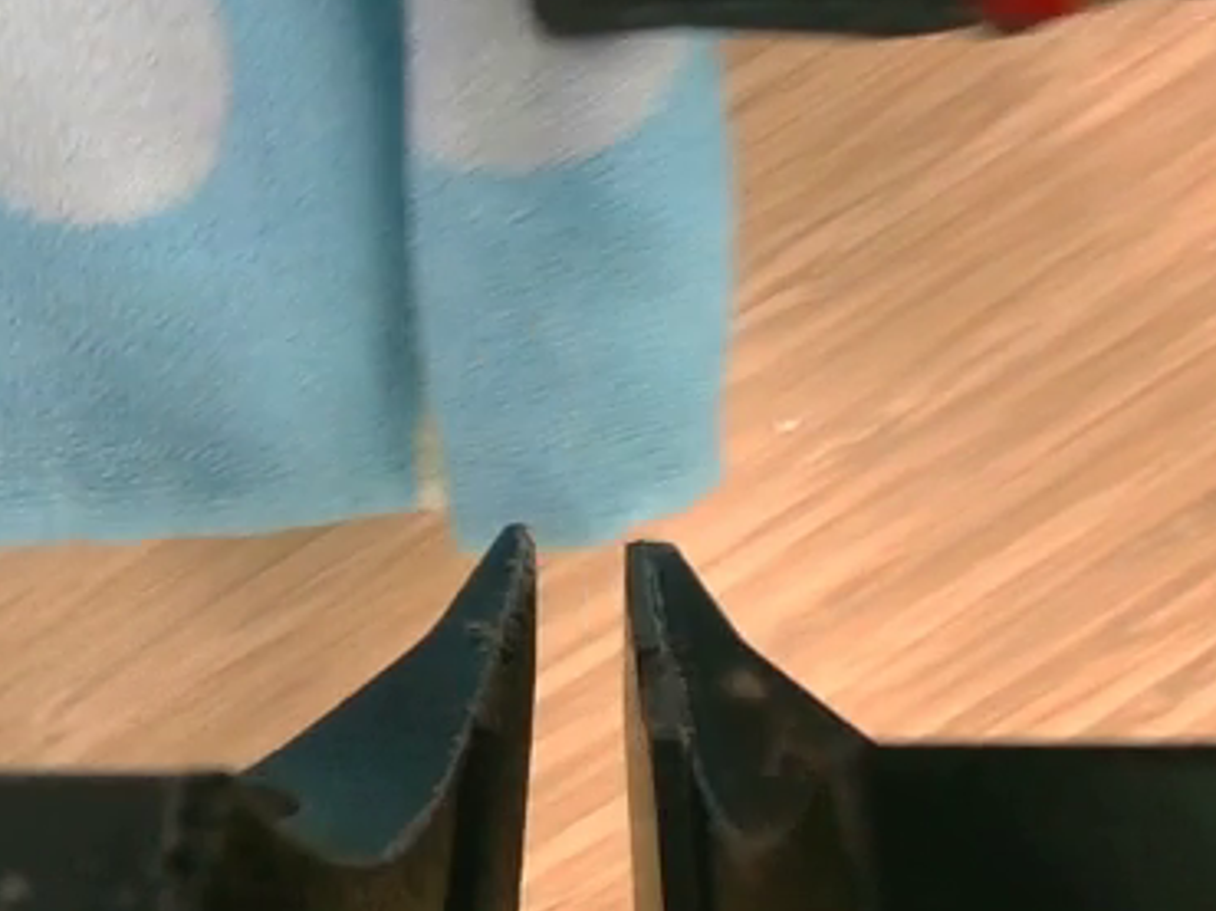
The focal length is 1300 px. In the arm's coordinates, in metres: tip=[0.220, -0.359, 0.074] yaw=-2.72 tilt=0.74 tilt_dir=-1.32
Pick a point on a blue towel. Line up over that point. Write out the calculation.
Blue towel: at (83, 146)
Where the gripper would land: (545, 491)
Offset right in the image ≈ -0.068 m
Offset up in the image ≈ 0.051 m
Image right, in the arm's axes = (cos(yaw), sin(yaw)) = (cos(-2.72), sin(-2.72)) = (-0.912, -0.409)
Image up, in the arm's axes = (-sin(yaw), cos(yaw)) = (0.409, -0.912)
Move = offset right × image right + offset up × image up = -0.068 × (-0.912, -0.409) + 0.051 × (0.409, -0.912) = (0.083, -0.019) m
Goal = tip + move = (0.220, -0.359) + (0.083, -0.019) = (0.303, -0.378) m
Distance to move = √(0.083² + (-0.019)²) = 0.085 m
Lined up before moving (within 0.02 m)? 0.085 ≥ 0.02, so no
